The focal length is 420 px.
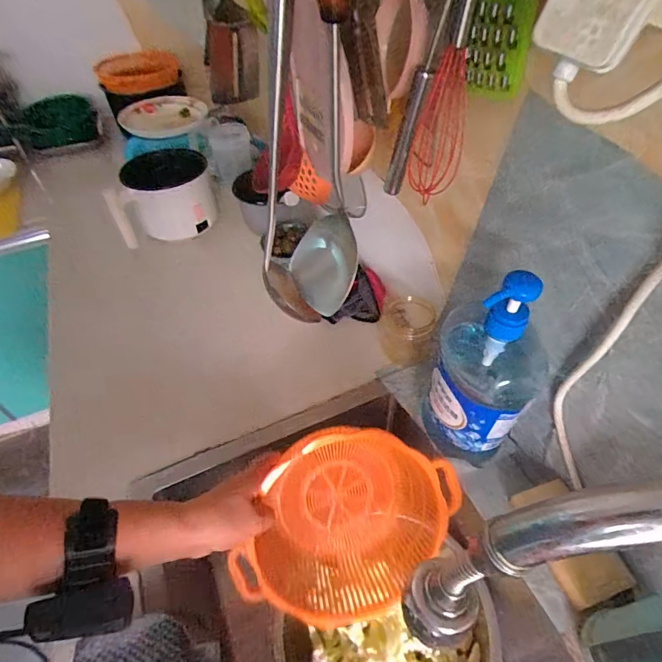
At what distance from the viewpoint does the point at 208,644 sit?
1.341 ft

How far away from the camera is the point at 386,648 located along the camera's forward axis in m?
0.495

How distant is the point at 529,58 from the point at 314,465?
1.516 feet

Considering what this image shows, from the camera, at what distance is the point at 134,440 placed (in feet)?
4.389

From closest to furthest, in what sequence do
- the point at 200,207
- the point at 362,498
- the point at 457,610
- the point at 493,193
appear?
1. the point at 457,610
2. the point at 493,193
3. the point at 362,498
4. the point at 200,207

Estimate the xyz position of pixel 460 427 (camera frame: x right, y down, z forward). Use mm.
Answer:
(145, 108, 466)

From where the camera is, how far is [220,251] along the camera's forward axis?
97.2cm

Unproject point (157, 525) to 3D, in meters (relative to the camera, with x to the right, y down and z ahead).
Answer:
(-0.150, 0.168, 0.359)

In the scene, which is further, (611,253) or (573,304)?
(573,304)

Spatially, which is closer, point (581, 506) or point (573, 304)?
point (581, 506)

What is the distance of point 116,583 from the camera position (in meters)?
0.328

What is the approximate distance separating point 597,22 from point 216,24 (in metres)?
0.490

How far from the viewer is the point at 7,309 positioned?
1104mm

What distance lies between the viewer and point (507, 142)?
385 mm

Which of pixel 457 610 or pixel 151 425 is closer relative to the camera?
pixel 457 610

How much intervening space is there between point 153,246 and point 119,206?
0.214m

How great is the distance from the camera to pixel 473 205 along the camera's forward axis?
0.450 meters

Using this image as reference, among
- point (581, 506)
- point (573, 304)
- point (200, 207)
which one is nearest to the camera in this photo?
point (581, 506)

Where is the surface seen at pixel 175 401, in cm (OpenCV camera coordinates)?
(-48.9, 22.2, 130.9)

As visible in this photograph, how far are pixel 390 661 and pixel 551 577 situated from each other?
21.1cm

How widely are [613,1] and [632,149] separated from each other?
0.442 ft

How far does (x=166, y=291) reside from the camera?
3.677ft

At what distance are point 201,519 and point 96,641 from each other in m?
0.178
